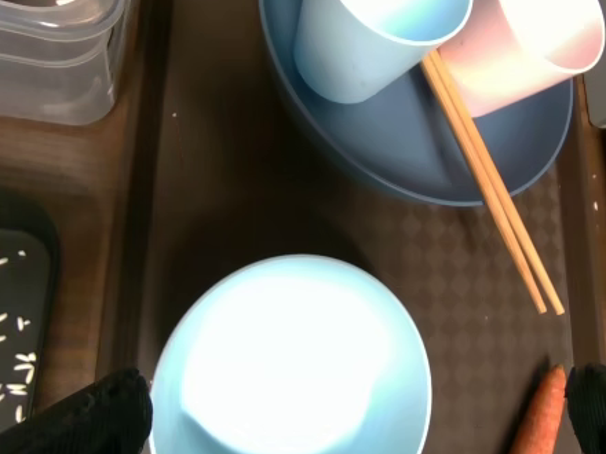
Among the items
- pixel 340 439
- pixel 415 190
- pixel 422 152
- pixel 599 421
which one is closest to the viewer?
pixel 599 421

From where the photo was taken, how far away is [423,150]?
277mm

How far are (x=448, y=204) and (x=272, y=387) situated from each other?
4.97 inches

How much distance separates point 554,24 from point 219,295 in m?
0.23

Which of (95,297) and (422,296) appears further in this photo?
(422,296)

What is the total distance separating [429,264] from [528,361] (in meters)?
0.09

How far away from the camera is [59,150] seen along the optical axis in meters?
0.22

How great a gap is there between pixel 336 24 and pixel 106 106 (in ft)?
0.37

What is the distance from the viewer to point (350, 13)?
18.0 centimetres

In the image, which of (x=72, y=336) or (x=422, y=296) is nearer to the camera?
(x=72, y=336)

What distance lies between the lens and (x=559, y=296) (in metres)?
0.29

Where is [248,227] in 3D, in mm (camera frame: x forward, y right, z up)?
(238, -28, 0)

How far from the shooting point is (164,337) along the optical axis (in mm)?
217

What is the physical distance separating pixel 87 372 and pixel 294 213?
4.77 inches

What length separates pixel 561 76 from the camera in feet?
0.70

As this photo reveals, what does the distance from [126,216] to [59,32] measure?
3.85 inches

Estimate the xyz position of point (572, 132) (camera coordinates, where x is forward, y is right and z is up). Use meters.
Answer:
(0.324, 0.208, 0.073)

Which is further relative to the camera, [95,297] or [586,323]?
[586,323]

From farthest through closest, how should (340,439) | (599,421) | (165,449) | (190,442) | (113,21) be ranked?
(340,439)
(190,442)
(165,449)
(113,21)
(599,421)

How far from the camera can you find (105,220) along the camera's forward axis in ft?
0.72

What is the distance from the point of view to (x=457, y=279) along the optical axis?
268 millimetres

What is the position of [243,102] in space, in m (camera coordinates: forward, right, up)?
(0.251, -0.032, 0.068)

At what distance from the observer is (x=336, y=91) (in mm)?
244
